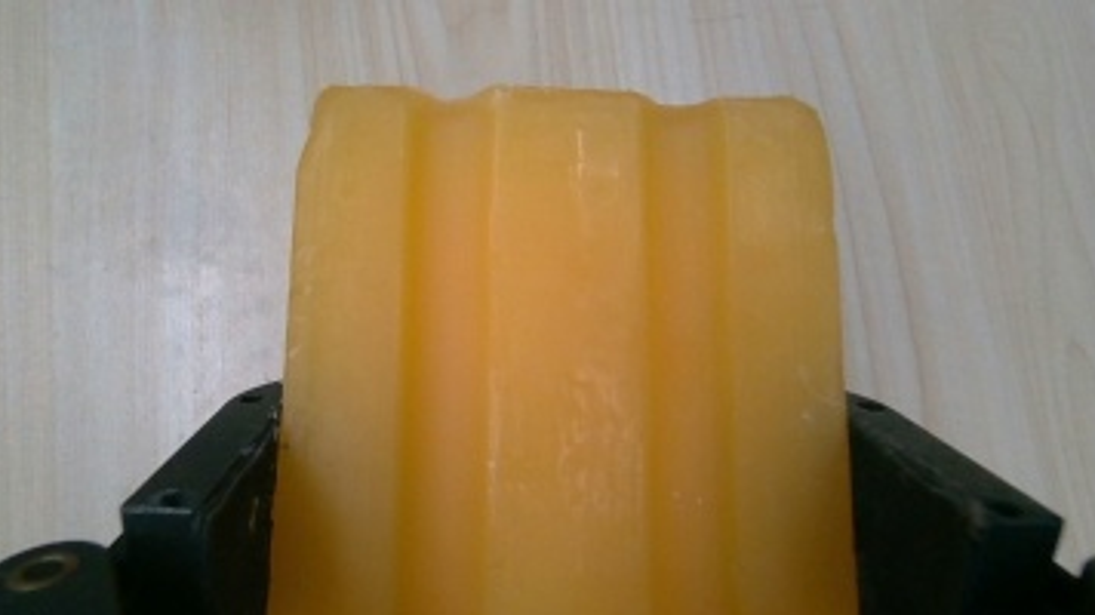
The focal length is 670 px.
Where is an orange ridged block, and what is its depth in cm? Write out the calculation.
Location: (567, 545)
Edges: (284, 413), (844, 413)
Span in pixels = 844 - 284 = 560 px
True span ≈ 6.8 cm
Distance = focal length * true span / span in pixels = 670 * 6.8 / 560 = 8.1 cm
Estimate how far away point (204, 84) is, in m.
0.215
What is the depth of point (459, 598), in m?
0.076
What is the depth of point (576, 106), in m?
0.084
